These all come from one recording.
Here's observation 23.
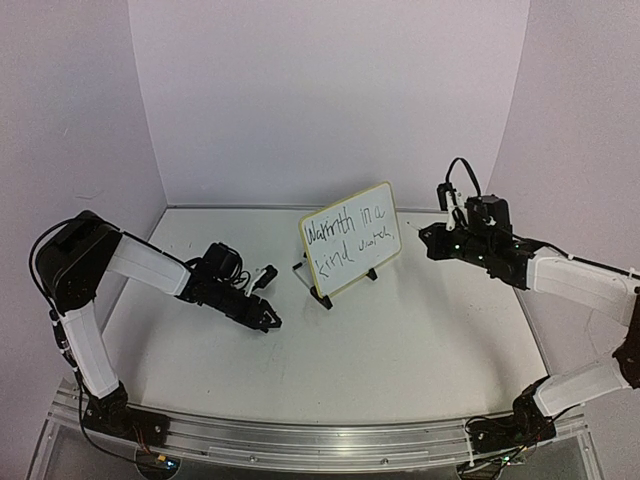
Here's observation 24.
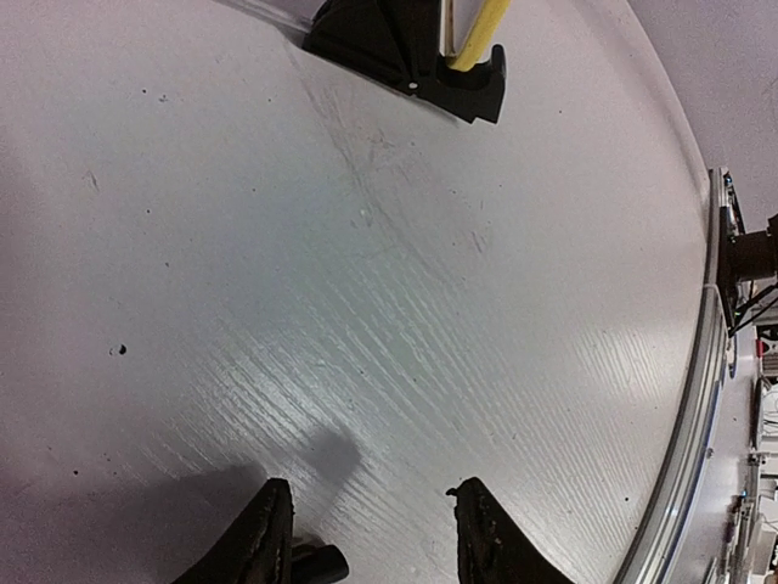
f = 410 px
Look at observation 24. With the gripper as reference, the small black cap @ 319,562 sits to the left.
